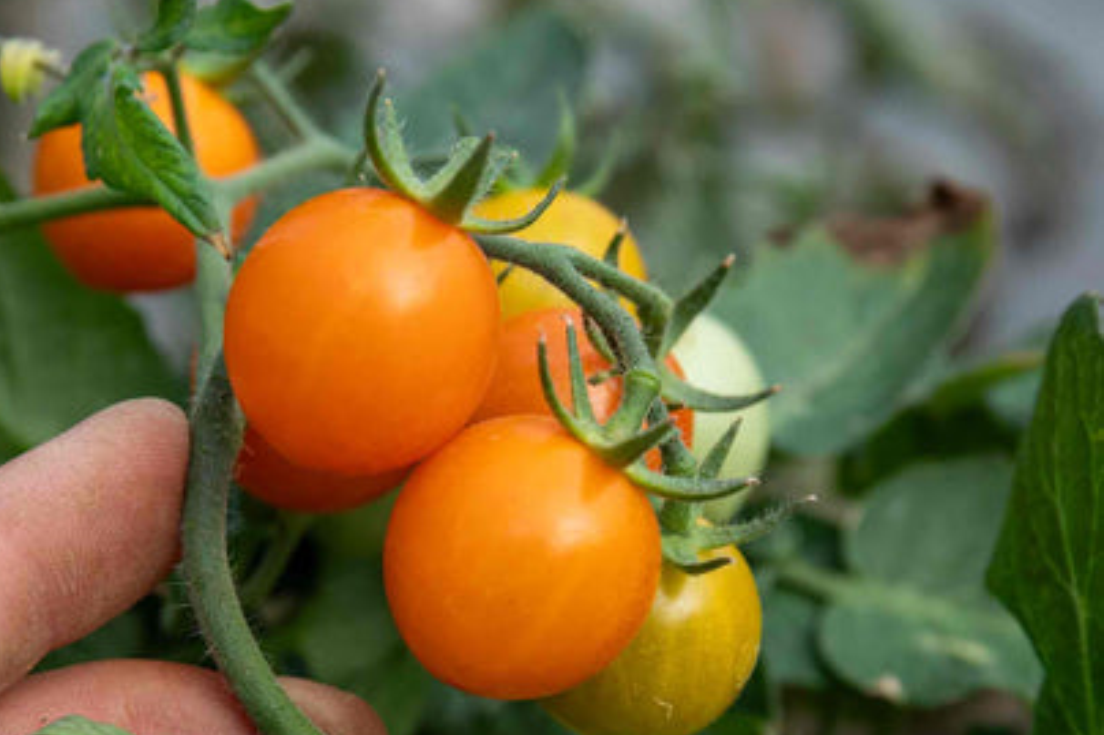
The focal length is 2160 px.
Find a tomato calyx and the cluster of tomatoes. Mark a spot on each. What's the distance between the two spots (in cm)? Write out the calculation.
Tomato calyx: pixel (444, 178), depth: about 18.7 cm
Cluster of tomatoes: pixel (452, 441), depth: about 19.4 cm
Gap in the image plane: about 2.3 cm
Depth gap = 19.4 - 18.7 = 0.7 cm
Straight-line distance = sqrt(gap in the image plane^2 + depth gap^2) = sqrt(2.3^2 + 0.7^2) = 2.4 cm
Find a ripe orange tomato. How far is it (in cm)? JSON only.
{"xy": [362, 331], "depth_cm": 18.4}
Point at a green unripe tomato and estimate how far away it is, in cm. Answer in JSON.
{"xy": [673, 662], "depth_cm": 20.1}
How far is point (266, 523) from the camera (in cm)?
24.5
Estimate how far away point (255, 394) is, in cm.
18.9
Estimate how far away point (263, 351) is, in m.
0.187
